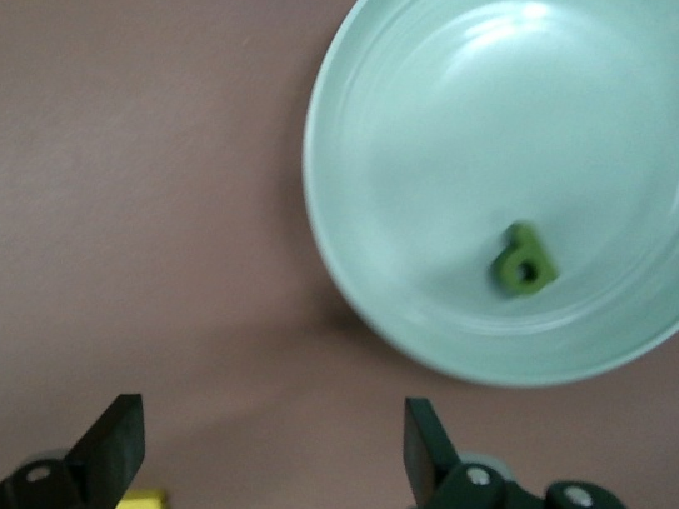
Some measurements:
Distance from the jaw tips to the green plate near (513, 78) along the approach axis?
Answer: 65mm
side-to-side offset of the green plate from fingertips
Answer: 102mm right
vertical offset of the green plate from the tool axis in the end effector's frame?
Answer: 123mm up
